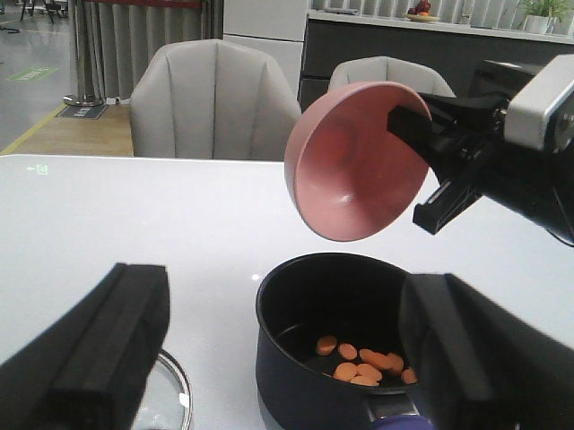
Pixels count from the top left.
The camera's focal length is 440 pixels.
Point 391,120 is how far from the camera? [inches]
14.0 in.
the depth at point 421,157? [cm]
34.6 cm.
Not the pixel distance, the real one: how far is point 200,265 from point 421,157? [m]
0.322 m.
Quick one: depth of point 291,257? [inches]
23.3 in.
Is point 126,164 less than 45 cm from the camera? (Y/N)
N.
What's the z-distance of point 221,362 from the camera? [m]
0.417 m.
